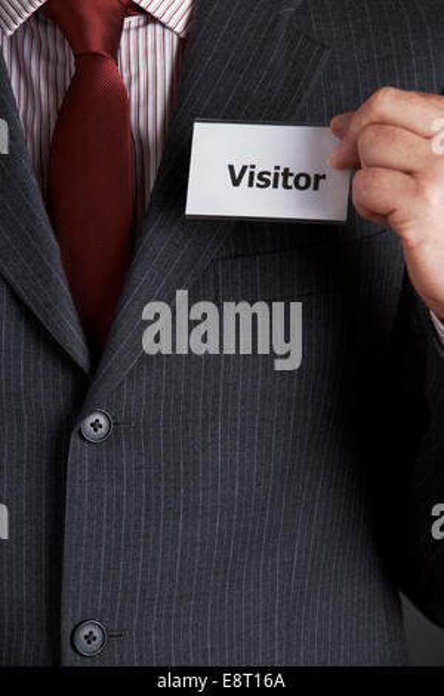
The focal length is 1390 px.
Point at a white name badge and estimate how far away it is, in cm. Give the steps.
Location: (265, 172)
Edges: (190, 165), (348, 182)
Size in pixels = √((348 − 190)² + (182 − 165)²) = 159 px
Physical size ≈ 8.9 cm
Distance from the camera = focal length × physical size ÷ size in pixels = 1390 × 8.9 ÷ 159 = 77.8 cm
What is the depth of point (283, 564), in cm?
83.9
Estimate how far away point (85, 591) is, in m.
0.803
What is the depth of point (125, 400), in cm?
79.4
